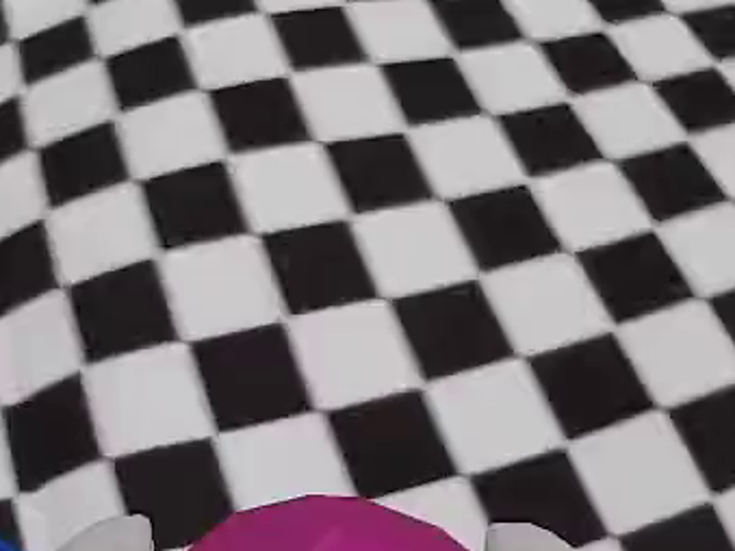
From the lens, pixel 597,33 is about 279 millimetres away.
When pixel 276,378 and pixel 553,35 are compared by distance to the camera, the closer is pixel 276,378.
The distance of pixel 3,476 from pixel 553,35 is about 162 millimetres.
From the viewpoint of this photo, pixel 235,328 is 226 millimetres away.
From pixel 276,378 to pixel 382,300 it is 27 millimetres.
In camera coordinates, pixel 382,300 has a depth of 232 millimetres.
